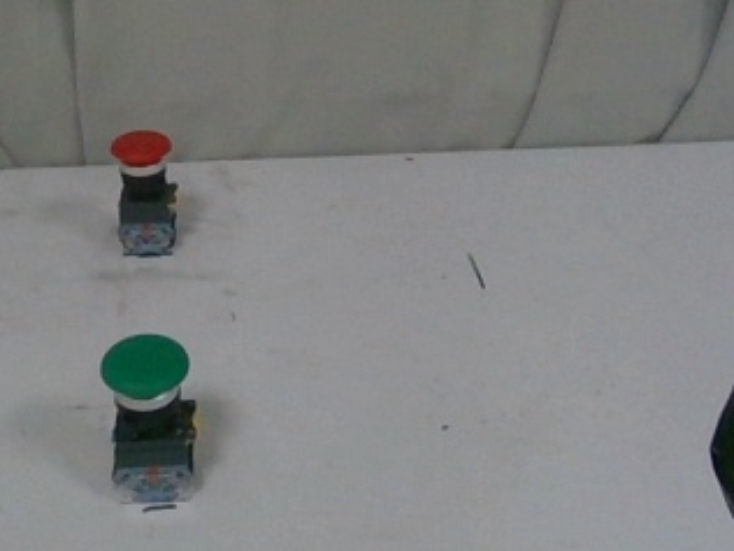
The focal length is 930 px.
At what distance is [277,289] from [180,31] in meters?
0.20

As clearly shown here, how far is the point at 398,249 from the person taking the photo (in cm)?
61.5

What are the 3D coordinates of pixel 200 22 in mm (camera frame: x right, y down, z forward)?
(-113, -174, 616)

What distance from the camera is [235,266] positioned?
58.9cm

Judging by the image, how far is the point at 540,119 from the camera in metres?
0.72

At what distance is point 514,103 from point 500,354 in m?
0.24

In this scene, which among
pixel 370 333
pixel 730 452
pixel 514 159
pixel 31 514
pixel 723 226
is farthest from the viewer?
pixel 514 159

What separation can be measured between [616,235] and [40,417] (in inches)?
15.35

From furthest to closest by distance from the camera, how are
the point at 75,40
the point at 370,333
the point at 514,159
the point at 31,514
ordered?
1. the point at 514,159
2. the point at 75,40
3. the point at 370,333
4. the point at 31,514

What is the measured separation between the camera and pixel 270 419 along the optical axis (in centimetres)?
47.6

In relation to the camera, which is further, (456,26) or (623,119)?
(623,119)

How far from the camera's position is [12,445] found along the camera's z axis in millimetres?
449

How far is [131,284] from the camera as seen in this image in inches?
22.25

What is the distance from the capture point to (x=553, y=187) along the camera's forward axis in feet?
2.27

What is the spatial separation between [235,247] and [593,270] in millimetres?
228

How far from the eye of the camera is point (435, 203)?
0.67m

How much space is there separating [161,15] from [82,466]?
0.32m

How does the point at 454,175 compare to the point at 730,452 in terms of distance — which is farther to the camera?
the point at 454,175

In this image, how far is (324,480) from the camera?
0.45m

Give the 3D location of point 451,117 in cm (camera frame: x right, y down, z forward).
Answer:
(6.2, -11.9, 70.4)

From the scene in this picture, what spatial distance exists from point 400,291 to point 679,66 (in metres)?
0.29

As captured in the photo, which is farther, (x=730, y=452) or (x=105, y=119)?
(x=105, y=119)

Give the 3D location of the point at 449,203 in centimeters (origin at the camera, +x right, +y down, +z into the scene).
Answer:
(5.7, -5.2, 66.6)
